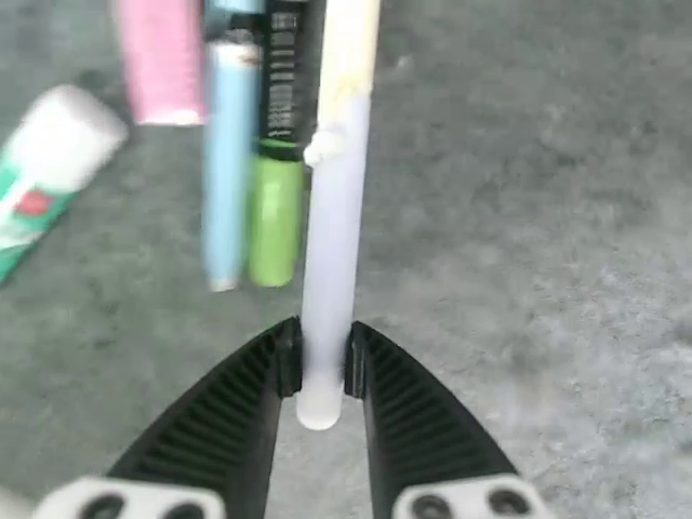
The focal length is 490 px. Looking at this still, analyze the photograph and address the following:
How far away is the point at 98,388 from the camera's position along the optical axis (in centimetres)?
18.0

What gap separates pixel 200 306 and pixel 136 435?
0.065 metres

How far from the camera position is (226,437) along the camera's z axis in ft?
0.287

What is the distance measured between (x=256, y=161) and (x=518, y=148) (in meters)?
0.078

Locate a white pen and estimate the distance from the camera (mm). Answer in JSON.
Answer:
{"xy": [337, 207], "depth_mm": 117}

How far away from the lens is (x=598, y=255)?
6.42 inches

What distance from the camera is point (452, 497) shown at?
2.85 inches

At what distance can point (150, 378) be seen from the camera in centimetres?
18.0

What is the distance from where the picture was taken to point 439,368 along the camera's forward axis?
7.12 inches

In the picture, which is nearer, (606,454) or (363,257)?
(363,257)

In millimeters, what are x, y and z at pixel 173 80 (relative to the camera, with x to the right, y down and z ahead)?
(-46, -46, 124)

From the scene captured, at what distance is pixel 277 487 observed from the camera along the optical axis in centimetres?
20.4

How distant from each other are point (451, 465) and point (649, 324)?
0.130 m

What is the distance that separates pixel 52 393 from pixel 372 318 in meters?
0.122

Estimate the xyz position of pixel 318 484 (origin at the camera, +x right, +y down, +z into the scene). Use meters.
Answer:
(-0.016, 0.094, 0.204)

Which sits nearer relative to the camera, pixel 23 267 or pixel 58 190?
pixel 58 190

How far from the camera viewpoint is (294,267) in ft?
0.534

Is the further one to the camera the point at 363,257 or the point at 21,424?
the point at 21,424
